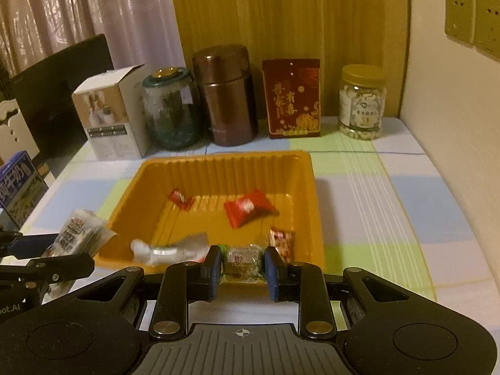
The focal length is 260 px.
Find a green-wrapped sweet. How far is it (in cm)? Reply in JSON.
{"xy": [243, 263], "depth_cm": 12.5}
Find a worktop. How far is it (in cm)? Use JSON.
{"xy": [399, 200], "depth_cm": 35.7}
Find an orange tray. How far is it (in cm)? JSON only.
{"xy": [313, 208], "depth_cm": 28.8}
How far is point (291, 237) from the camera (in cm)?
32.5
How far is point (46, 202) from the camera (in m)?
0.46
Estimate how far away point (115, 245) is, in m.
0.31
